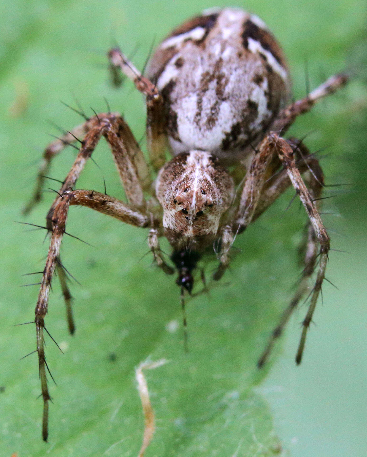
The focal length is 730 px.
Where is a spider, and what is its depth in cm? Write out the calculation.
Position in the image: (206, 161)
Opposite edges: (43, 437), (276, 43)
Size in pixels = √((276 − 43)² + (437 − 43)²) = 458 px
Actual size ≈ 1.4 cm
Distance = focal length × actual size / size in pixels = 730 × 1.4 / 458 = 2.2 cm
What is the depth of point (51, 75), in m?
0.026
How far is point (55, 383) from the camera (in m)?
0.020
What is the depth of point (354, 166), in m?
0.025
